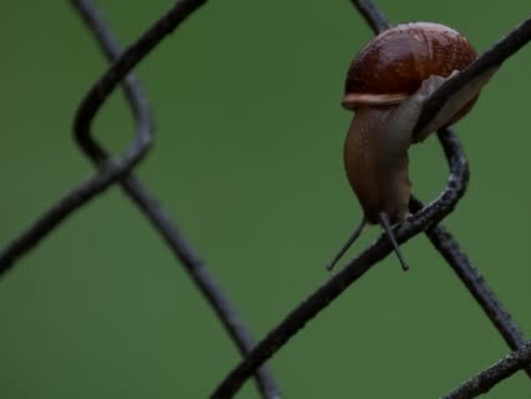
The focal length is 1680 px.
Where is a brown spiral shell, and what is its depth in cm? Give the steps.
Pixel: (405, 64)
Edge pixels: (345, 86), (466, 40)
Span in the image = sqrt((466 - 345)^2 + (86 - 40)^2) = 129 px
Physical span: about 2.0 cm
Depth = focal length * physical span / span in the image = 1680 * 2.0 / 129 = 26.0 cm
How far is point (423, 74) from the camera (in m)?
0.26
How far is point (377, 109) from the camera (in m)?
0.27
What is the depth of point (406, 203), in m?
0.28
